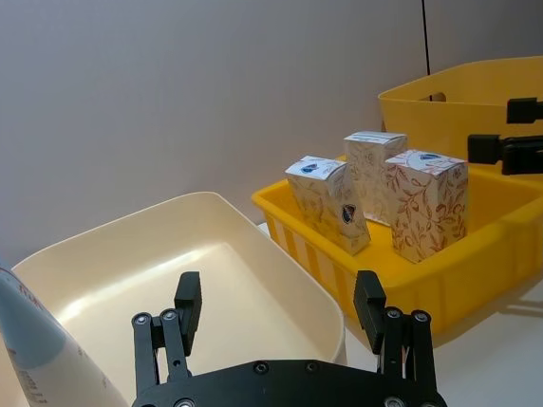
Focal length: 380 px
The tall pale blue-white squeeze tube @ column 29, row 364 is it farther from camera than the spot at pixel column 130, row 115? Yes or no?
no
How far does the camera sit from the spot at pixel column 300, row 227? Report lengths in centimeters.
33.7 cm
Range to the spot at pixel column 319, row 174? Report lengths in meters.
0.352 m
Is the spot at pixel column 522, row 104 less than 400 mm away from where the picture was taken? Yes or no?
yes
